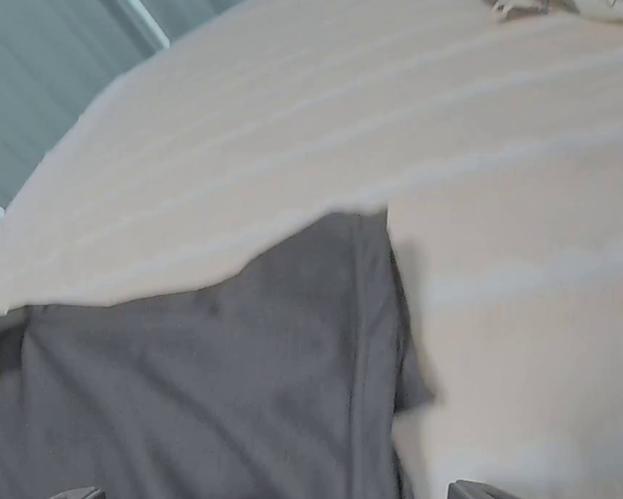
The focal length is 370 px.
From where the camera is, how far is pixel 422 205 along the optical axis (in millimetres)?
202

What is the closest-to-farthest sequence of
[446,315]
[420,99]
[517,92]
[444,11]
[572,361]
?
1. [572,361]
2. [446,315]
3. [517,92]
4. [420,99]
5. [444,11]

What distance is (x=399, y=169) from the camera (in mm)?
229

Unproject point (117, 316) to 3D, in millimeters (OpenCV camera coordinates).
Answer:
(-123, 40, 216)

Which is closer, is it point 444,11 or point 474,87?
point 474,87

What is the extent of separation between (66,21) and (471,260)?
5.998ft

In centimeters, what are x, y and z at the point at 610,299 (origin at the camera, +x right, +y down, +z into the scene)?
(12.1, 1.6, 13.0)

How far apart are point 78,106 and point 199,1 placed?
2.553 feet

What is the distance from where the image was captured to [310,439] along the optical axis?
125 millimetres

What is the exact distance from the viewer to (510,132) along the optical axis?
210 millimetres

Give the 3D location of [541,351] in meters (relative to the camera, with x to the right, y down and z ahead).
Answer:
(0.089, 0.036, 0.129)

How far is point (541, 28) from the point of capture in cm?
27.1

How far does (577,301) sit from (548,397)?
1.67 inches

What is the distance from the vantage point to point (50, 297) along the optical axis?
33.8 centimetres

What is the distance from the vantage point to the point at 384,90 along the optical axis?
0.986 feet

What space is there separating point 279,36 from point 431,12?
261 mm

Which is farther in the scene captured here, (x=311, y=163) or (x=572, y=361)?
(x=311, y=163)

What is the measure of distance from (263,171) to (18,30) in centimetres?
180.1

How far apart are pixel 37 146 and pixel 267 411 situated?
221.7 centimetres

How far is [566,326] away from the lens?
0.13 meters

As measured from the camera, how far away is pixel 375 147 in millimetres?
253

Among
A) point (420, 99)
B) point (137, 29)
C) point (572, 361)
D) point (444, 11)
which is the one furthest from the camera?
point (137, 29)

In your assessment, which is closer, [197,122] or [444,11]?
[444,11]
